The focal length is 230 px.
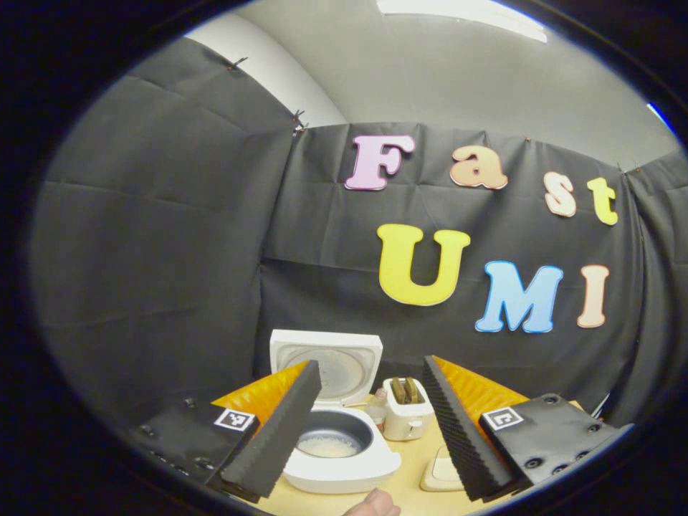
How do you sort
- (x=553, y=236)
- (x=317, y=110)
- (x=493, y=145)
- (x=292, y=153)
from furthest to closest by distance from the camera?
1. (x=317, y=110)
2. (x=292, y=153)
3. (x=493, y=145)
4. (x=553, y=236)

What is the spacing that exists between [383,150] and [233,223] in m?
0.785

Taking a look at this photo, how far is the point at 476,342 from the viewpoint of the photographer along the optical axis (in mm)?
708

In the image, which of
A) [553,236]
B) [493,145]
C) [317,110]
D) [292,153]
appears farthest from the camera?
[317,110]

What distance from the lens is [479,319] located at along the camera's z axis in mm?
717

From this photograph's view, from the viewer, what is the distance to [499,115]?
67.47 inches

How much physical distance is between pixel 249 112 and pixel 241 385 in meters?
1.447

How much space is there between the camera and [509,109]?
59.86 inches

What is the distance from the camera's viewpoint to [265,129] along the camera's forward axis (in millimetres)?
938

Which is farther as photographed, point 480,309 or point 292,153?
point 292,153

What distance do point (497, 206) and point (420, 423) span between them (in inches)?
35.89

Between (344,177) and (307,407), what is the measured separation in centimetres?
104.6

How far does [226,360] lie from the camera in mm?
799

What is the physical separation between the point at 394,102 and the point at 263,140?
2.229 m

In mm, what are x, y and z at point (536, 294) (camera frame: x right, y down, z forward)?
(726, 161, 631)

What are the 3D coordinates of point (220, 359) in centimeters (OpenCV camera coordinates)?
(-53.3, 47.2, 76.9)

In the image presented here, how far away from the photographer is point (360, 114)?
2609 mm

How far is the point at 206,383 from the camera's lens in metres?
0.671

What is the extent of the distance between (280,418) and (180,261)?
0.789 metres

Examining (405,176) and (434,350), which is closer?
(434,350)

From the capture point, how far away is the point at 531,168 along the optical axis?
0.684 meters

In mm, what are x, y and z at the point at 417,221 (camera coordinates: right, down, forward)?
(287, -167, 855)

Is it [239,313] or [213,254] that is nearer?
[213,254]
